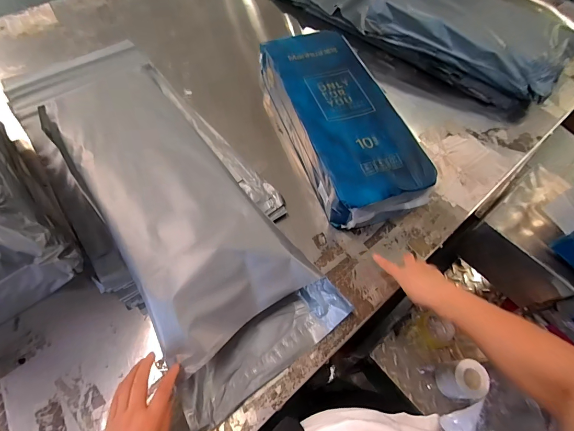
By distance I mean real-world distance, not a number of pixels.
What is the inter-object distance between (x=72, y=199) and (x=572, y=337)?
1057 millimetres

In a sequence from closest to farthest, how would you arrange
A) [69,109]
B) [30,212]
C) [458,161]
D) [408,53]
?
[30,212]
[69,109]
[458,161]
[408,53]

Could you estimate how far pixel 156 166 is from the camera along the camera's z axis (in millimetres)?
601

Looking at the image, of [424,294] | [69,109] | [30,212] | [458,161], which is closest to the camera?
[424,294]

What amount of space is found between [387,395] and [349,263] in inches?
27.45

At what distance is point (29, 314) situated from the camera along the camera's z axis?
0.58 m

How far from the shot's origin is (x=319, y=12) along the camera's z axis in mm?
1034

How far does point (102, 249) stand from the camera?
633mm

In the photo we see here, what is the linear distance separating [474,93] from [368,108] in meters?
0.40

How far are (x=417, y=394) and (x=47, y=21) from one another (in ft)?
4.97

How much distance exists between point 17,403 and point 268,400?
1.332ft

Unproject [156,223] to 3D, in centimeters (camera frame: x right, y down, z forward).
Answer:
(-22.9, 1.4, 55.2)

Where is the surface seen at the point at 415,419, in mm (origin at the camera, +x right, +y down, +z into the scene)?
(179, 283, 439)

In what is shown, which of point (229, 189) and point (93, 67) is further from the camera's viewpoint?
point (93, 67)

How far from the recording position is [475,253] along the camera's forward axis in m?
0.71

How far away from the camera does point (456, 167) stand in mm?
780

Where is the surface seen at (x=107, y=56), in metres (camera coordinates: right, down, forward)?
(-0.498, -0.442, 0.879)

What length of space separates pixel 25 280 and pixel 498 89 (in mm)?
1170

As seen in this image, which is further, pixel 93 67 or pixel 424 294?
pixel 93 67

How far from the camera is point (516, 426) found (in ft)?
2.51

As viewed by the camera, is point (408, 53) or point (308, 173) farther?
point (408, 53)

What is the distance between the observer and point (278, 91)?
805mm

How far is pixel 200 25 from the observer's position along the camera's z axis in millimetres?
1043
